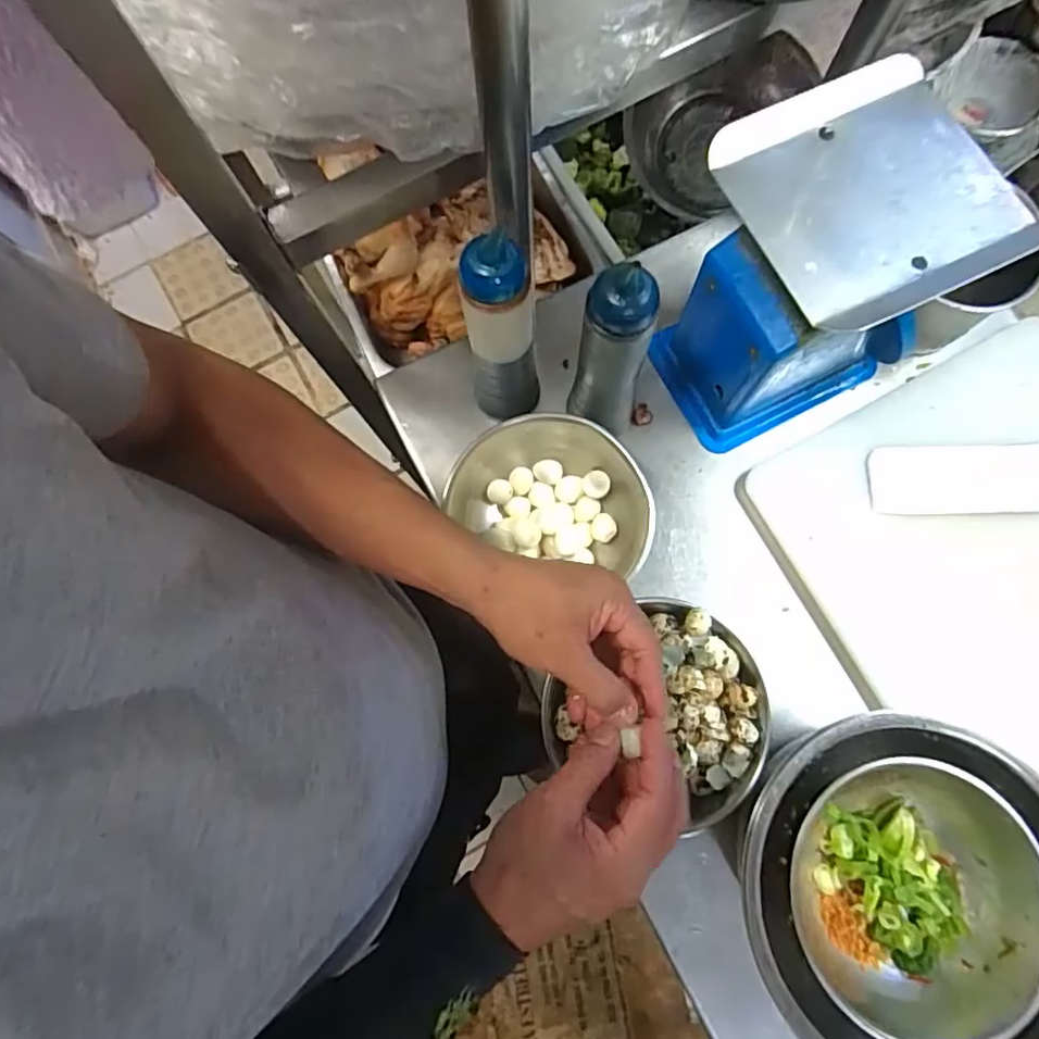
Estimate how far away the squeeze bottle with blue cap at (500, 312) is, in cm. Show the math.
Edges: (487, 232), (514, 417)
Physical size ≈ 15.2 cm
Size in pixels = √((514 - 487)² + (417 - 232)²) = 187 px
Focal length ≈ 620 px
Depth = focal length × physical size / size in pixels = 620 × 15.2 / 187 = 50.4 cm
